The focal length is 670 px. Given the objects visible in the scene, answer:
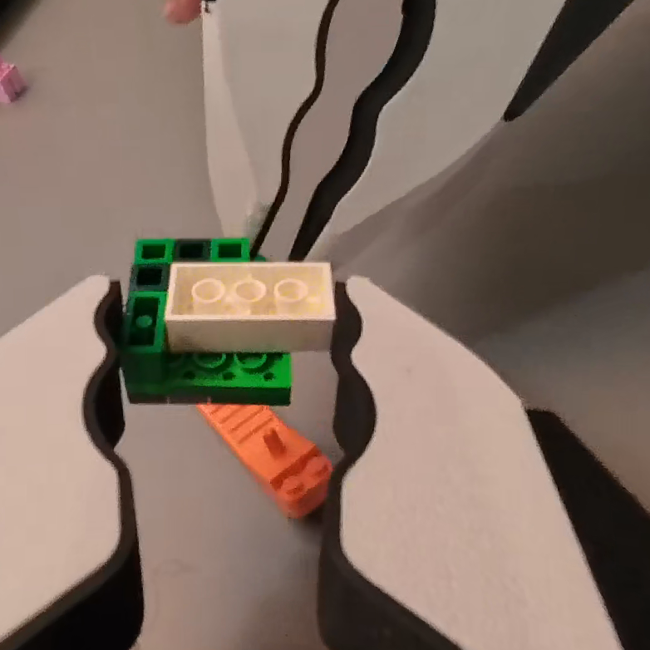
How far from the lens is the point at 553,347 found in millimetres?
203

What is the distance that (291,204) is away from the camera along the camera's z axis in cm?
25.8

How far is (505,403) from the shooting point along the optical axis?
99mm

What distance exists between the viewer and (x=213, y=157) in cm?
14.6

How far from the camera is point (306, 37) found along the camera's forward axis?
0.433 feet

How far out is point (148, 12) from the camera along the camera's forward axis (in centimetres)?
38.8

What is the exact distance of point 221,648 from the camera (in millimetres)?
155

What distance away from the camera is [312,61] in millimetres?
134
